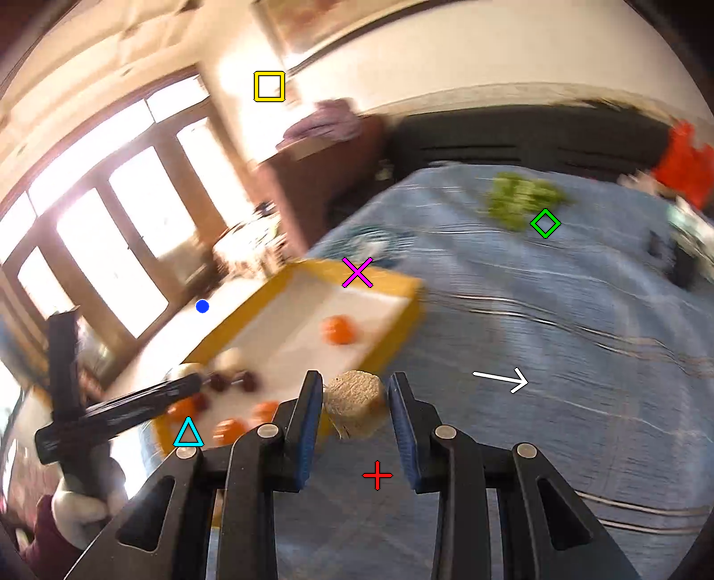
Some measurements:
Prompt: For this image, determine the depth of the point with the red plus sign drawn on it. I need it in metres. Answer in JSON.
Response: {"estimate_m": 0.18}

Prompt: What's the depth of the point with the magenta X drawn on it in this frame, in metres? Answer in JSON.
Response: {"estimate_m": 0.34}

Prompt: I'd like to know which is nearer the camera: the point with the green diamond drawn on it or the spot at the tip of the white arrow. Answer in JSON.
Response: {"estimate": "spot at the tip of the white arrow"}

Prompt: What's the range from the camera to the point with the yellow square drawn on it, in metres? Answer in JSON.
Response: {"estimate_m": 1.85}

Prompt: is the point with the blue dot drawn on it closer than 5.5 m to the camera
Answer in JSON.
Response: {"estimate": true}

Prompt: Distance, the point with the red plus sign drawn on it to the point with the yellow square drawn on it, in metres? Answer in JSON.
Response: {"estimate_m": 2.88}

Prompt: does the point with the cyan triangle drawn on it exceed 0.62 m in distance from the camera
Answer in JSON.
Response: {"estimate": false}

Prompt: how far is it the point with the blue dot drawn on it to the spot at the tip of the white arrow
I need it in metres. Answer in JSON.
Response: {"estimate_m": 2.78}

